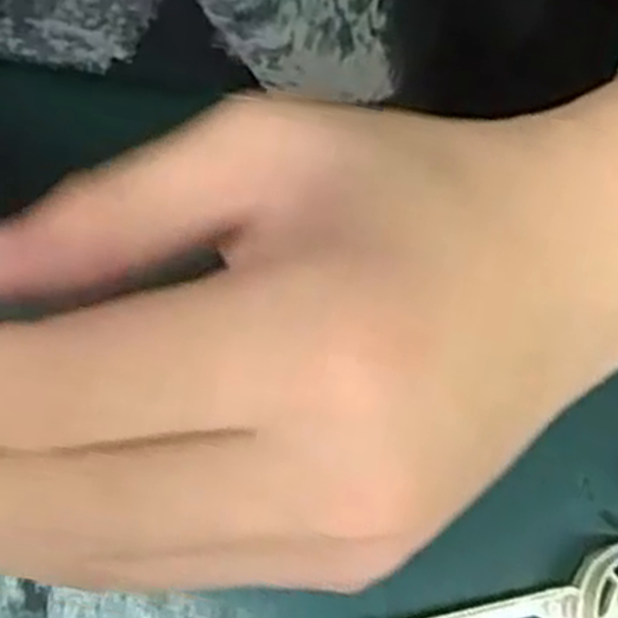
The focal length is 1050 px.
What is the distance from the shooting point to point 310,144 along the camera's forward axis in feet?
0.578

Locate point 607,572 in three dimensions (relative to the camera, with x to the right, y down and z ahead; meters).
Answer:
(0.079, 0.070, 0.301)

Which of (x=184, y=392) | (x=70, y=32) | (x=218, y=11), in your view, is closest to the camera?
(x=184, y=392)

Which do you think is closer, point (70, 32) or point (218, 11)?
point (218, 11)

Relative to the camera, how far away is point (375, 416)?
0.505 feet

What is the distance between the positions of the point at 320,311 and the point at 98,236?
0.154 ft

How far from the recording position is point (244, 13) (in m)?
0.265

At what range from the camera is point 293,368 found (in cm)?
14.7

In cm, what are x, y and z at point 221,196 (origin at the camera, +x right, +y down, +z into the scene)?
(-1.5, -1.9, 17.6)

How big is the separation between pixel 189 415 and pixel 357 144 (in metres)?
0.058

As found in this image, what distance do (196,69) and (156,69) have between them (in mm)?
12

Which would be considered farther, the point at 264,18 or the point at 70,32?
the point at 70,32

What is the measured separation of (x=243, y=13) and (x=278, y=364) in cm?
14.6

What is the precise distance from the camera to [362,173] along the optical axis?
0.174 m

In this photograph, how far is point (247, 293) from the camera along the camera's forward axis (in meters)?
0.150

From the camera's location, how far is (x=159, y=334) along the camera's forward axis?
14.7 centimetres

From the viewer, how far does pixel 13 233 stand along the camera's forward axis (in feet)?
0.569

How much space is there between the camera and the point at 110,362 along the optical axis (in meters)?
0.146

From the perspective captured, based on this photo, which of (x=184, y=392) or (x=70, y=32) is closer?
(x=184, y=392)

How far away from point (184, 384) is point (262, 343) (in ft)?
0.040

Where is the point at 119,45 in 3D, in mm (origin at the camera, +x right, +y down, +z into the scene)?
(-57, -79, 306)

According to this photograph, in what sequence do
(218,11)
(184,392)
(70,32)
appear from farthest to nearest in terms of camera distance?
(70,32) → (218,11) → (184,392)

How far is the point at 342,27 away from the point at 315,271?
16.2 centimetres
